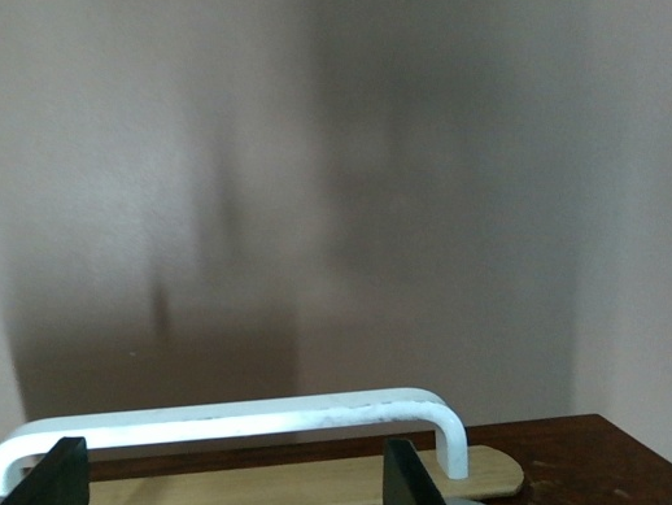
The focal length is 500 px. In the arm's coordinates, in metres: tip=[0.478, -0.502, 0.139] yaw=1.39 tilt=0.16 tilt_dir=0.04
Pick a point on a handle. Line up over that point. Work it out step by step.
Handle: pixel (226, 418)
Going straight down, the gripper lands at: (237, 434)
Error right in the picture ≈ -0.003 m
Error up in the picture ≈ 0.006 m
Picture right, in the arm's axes = (cos(yaw), sin(yaw)) = (cos(1.39), sin(1.39)) = (0.180, 0.984)
Picture up, in the arm's axes = (-sin(yaw), cos(yaw)) = (-0.984, 0.180)
Move = error right · picture right + error up · picture up = -0.003 · (0.180, 0.984) + 0.006 · (-0.984, 0.180) = (-0.006, -0.002) m
Goal = tip + move = (0.478, -0.502) + (-0.006, -0.002) = (0.472, -0.504) m
Distance to move = √((-0.006)² + (-0.002)²) = 0.006 m
Lined up before moving (within 0.02 m)? 0.006 < 0.02, so yes
